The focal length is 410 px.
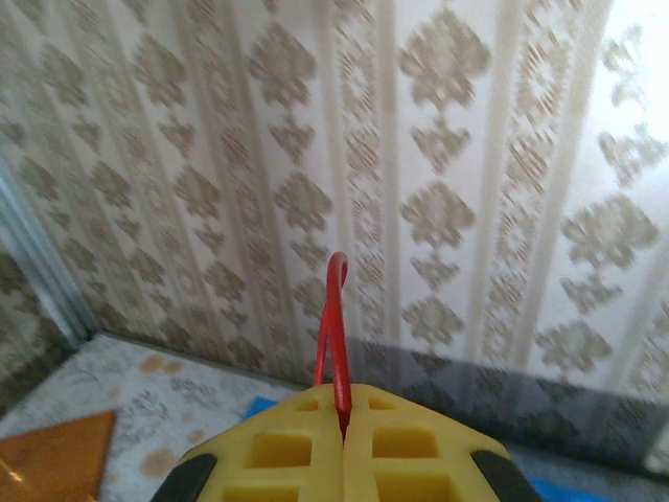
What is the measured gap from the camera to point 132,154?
489 millimetres

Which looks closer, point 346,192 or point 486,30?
point 486,30

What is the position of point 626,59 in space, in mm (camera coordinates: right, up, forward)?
(193, 128, 269)

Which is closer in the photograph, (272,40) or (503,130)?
(503,130)

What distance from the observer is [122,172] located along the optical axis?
51.3cm

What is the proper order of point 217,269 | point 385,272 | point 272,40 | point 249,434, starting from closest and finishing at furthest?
point 249,434 < point 272,40 < point 385,272 < point 217,269

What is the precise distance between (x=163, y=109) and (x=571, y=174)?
0.399 meters

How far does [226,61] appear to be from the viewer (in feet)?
1.235

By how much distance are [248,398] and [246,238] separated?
246 mm

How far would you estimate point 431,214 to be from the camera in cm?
38.7

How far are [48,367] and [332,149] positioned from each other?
27.26 inches

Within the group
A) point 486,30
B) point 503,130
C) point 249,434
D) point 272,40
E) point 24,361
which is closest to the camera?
point 249,434

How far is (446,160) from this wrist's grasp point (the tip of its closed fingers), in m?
0.298

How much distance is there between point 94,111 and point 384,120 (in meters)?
0.349

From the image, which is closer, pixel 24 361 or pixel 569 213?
pixel 569 213

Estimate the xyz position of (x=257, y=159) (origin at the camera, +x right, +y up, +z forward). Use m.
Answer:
(-0.083, 0.095, 0.426)

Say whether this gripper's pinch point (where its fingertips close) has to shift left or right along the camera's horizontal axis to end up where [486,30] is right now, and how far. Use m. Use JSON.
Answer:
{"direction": "right", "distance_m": 0.105}

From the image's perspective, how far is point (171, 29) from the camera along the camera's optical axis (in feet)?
1.244

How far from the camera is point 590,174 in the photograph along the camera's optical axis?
1.035ft

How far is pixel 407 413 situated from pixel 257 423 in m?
0.027

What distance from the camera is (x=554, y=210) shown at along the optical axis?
1.121 ft

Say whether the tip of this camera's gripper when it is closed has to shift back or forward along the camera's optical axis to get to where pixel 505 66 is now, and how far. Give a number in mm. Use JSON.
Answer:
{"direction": "forward", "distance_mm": 204}

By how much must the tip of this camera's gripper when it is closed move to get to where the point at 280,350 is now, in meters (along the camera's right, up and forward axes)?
(-0.085, -0.111, 0.505)

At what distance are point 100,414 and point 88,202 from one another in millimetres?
301

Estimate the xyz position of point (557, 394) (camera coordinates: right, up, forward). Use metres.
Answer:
(0.245, -0.160, 0.450)

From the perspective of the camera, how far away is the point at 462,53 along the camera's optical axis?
0.303m

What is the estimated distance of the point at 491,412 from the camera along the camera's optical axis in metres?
0.504
